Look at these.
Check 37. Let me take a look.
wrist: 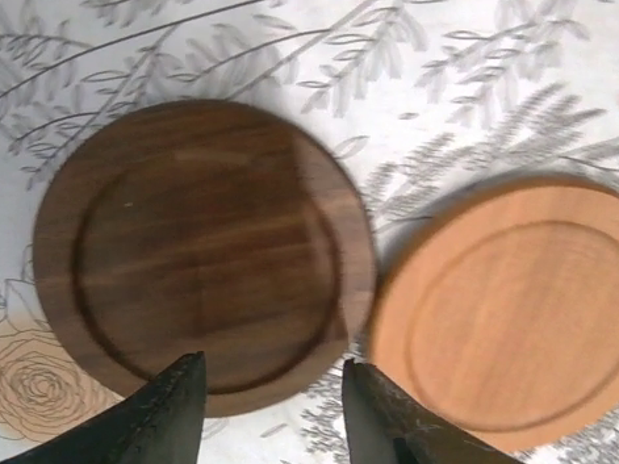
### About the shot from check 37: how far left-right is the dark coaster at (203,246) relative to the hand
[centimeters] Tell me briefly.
Maybe 1.8 centimetres left.

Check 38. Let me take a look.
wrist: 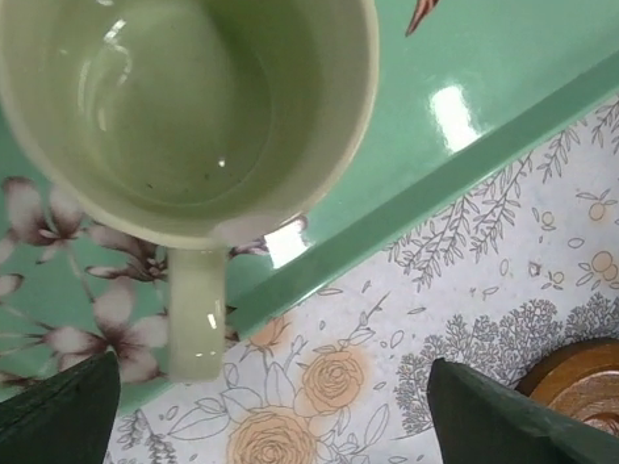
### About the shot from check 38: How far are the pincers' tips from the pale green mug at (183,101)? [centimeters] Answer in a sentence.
I'd put it at 11.7 centimetres.

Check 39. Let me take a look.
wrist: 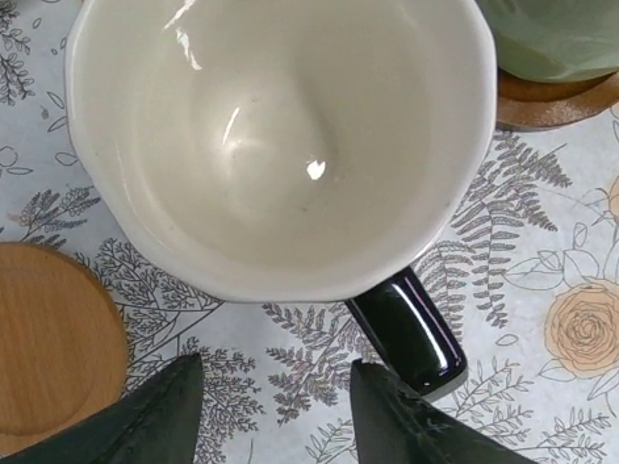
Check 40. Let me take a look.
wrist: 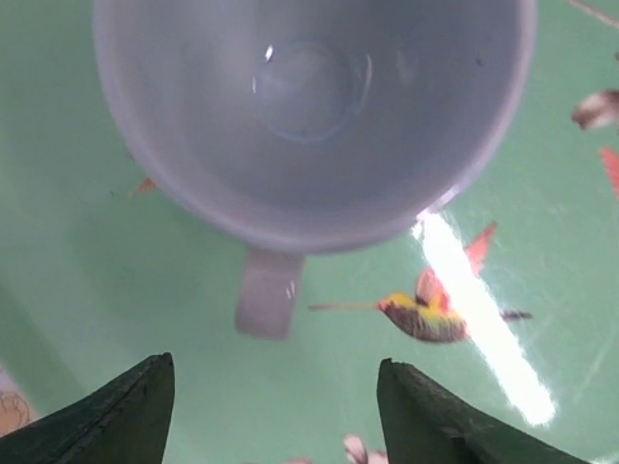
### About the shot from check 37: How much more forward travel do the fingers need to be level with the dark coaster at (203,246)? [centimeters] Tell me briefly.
Approximately 2.4 centimetres.

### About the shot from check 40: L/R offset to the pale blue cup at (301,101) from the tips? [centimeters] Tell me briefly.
Approximately 0.9 centimetres right.

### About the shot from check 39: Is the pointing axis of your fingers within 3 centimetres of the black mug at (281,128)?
no

